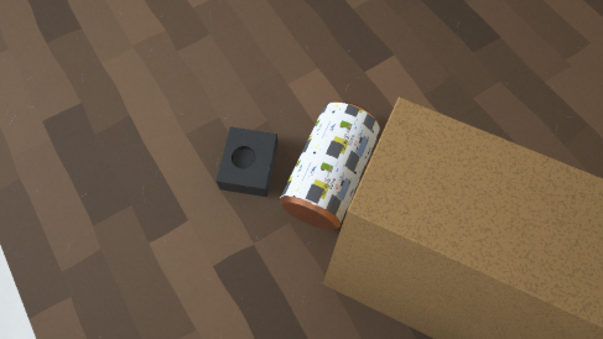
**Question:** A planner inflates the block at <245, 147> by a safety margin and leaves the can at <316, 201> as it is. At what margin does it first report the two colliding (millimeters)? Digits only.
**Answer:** 20

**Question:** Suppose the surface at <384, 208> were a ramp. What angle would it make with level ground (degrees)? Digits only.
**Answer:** 0

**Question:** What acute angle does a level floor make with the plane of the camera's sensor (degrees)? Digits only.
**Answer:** 21

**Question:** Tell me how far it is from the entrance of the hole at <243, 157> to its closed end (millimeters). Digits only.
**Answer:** 8

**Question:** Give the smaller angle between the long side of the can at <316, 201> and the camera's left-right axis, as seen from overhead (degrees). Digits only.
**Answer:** 66

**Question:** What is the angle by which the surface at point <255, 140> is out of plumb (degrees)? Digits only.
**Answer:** 89

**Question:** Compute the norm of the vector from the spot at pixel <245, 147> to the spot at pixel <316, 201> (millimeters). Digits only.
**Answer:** 113

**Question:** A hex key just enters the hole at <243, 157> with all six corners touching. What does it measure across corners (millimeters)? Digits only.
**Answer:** 26

